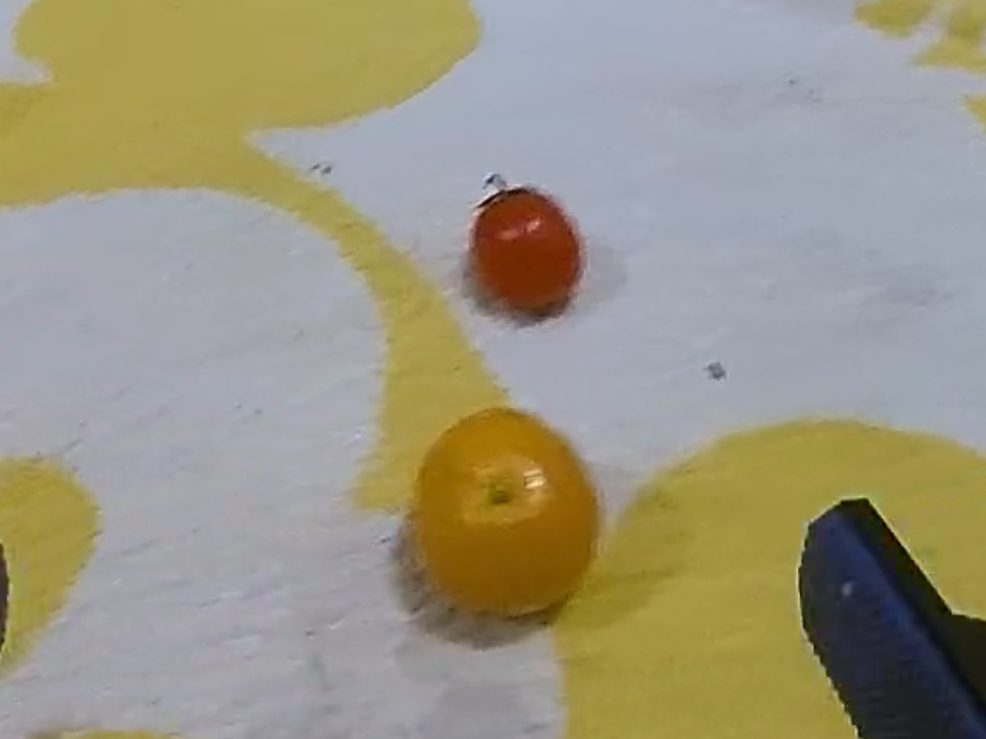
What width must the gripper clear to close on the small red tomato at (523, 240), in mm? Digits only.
25
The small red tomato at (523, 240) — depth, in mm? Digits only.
237
